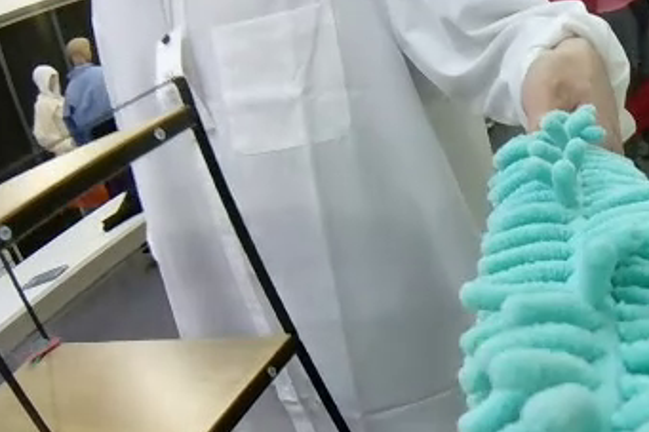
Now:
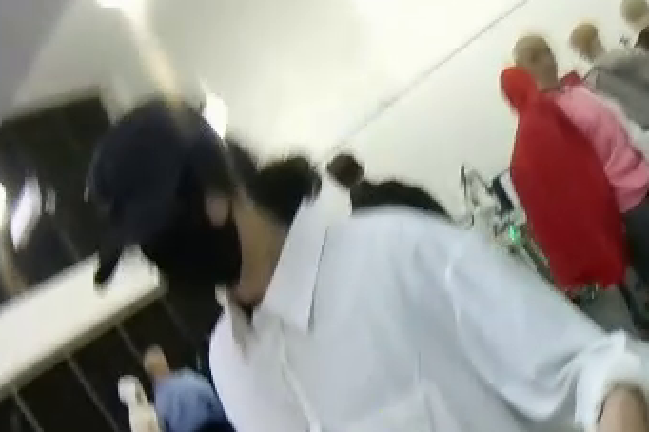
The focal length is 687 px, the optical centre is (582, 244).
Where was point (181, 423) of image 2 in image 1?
[86, 114]
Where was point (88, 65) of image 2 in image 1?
out of view
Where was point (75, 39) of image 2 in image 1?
out of view
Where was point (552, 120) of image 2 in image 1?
out of view
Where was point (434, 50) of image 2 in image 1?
out of view
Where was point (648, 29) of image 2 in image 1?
out of view
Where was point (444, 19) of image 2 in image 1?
out of view
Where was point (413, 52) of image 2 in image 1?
out of view
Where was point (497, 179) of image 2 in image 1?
out of view
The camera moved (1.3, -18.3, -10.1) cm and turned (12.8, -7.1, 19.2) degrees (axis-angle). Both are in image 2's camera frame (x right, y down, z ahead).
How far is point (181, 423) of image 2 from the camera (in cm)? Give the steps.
In image 1: (86, 114)
Lens distortion: too large to triangulate
Depth: about 418.7 cm
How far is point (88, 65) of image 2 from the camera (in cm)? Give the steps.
In image 1: out of view, so can't triangulate
Depth: about 569.6 cm
